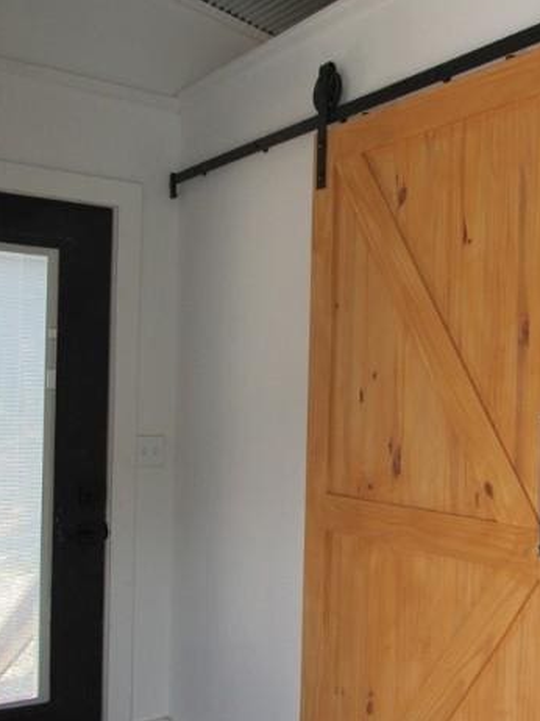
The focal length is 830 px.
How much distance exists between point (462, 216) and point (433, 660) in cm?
109

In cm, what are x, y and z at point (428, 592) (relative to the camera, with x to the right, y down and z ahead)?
(40, 58, 203)

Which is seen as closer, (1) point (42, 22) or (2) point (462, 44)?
(2) point (462, 44)

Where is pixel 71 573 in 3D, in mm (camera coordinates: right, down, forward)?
(-728, 783, 3062)

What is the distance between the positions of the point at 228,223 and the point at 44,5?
1.02 metres

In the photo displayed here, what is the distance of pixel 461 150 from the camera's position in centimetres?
203

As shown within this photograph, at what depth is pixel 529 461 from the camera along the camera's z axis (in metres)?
1.80

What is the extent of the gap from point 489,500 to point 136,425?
1.69 metres

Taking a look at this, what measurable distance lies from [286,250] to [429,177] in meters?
0.69

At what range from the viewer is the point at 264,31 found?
345cm

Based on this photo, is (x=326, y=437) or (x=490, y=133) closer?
(x=490, y=133)

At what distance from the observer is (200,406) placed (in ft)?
10.3

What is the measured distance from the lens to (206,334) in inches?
123

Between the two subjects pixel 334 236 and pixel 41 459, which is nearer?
pixel 334 236

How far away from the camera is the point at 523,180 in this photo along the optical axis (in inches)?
73.2

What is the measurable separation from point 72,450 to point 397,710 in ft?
5.12

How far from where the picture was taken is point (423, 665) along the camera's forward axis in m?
2.03

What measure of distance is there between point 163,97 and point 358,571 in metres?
2.04

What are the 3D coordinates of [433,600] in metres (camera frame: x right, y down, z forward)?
(0.41, 0.60, 2.02)

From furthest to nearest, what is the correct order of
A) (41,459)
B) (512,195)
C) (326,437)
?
(41,459) → (326,437) → (512,195)

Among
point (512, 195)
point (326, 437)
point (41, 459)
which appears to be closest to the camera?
point (512, 195)

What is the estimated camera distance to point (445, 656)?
77.8 inches

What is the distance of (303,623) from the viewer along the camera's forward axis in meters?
2.44
